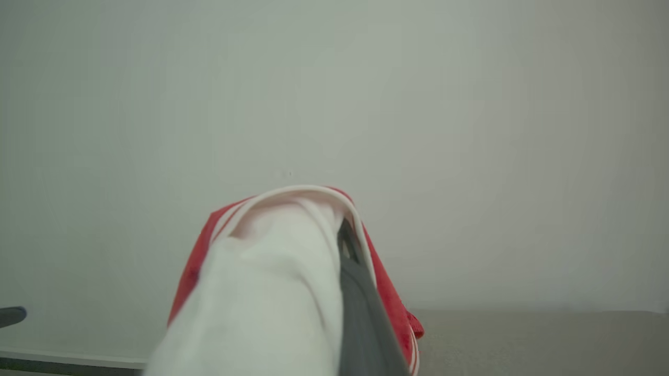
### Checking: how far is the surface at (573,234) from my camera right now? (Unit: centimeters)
About 67.4 cm.

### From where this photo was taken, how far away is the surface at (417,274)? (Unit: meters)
About 0.673 m.

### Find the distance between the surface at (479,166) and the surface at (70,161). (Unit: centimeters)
About 94.6 cm.

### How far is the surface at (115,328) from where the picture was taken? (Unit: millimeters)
About 634 mm.

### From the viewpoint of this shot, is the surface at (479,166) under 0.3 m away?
Nope.

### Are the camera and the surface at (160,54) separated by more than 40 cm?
Yep.

